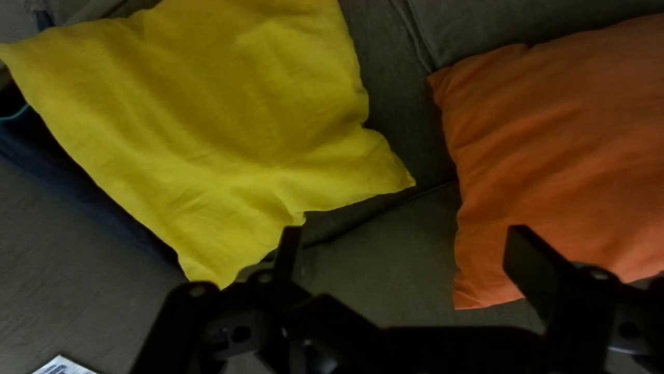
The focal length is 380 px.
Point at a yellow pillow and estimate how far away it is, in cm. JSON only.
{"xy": [223, 124], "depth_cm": 46.3}
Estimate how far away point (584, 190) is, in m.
0.43
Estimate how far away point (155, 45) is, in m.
0.47
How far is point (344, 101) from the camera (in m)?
0.50
